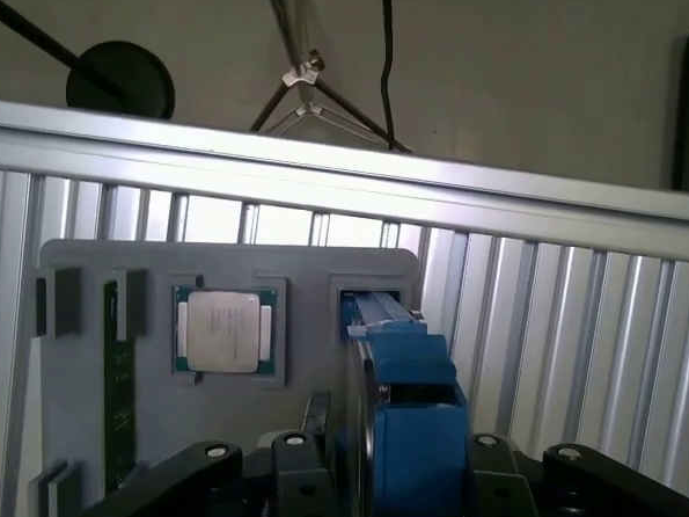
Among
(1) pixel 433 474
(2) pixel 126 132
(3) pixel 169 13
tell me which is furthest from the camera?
(3) pixel 169 13

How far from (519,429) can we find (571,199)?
13.6cm

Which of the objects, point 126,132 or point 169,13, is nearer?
point 126,132

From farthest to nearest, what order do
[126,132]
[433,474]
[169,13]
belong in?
[169,13] → [126,132] → [433,474]

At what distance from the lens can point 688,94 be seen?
1043mm

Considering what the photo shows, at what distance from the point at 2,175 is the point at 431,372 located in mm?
269

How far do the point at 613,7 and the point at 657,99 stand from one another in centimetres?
24.9

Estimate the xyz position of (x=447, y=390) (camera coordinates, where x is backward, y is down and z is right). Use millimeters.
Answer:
(-108, 31, 24)

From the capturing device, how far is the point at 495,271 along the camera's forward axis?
264mm

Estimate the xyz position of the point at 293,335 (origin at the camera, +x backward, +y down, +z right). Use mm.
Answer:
(-251, 42, -28)

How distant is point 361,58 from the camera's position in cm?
111.2

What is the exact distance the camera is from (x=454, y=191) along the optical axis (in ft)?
0.867

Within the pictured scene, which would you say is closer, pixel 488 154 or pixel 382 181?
pixel 382 181

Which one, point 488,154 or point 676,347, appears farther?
point 488,154

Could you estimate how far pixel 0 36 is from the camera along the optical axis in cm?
110.9

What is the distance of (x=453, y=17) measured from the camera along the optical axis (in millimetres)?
1125

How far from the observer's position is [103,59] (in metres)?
1.064

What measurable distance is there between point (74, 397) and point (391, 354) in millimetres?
215

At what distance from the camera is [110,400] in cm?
23.1

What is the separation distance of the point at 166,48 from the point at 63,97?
0.908ft

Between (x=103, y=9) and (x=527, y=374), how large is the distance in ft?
4.180

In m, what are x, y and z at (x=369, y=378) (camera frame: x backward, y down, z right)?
(-0.117, 0.031, 0.006)

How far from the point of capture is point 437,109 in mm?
1118
